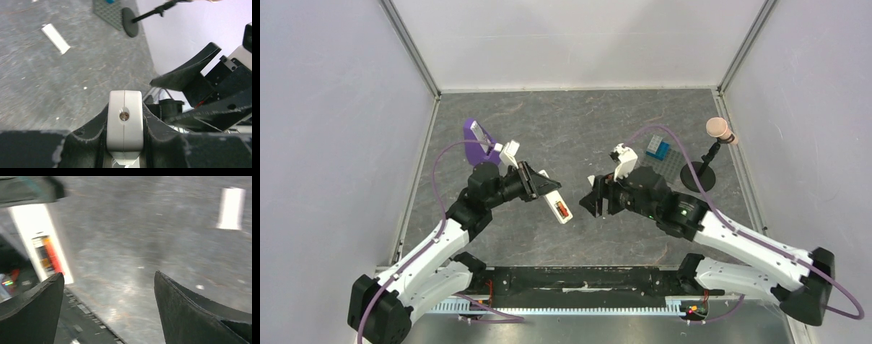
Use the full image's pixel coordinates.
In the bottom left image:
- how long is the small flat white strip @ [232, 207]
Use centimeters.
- about 6.5 cm
